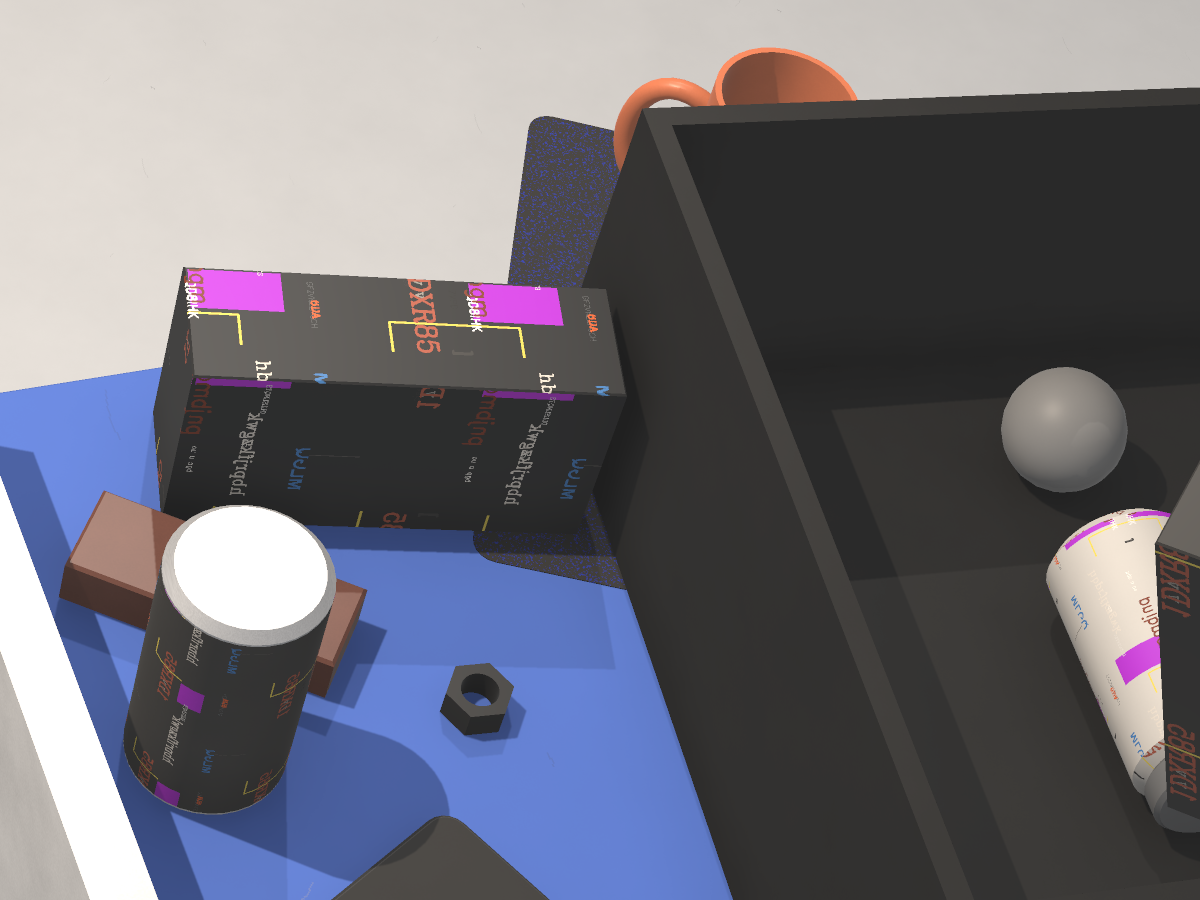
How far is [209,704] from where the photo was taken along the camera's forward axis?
4.249 ft

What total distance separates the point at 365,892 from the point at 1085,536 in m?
0.359

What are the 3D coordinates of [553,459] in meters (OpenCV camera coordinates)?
(-0.020, 0.004, 1.445)

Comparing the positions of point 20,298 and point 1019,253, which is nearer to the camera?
point 1019,253

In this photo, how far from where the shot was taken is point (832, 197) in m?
1.485

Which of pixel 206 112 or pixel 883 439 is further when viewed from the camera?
pixel 206 112

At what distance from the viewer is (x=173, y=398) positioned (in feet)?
4.659

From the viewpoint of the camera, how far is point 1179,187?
5.082 ft

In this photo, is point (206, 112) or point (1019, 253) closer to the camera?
point (1019, 253)

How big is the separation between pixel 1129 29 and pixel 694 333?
1.490 metres

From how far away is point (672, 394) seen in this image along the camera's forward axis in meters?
1.411

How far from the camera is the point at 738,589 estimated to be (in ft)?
4.458

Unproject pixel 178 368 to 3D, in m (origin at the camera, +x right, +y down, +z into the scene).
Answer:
(-0.173, -0.034, 1.410)

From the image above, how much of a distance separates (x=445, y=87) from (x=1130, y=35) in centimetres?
59.4

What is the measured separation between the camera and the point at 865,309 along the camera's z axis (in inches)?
61.29

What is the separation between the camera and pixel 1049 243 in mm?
1555

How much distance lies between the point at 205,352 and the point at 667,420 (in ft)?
0.631
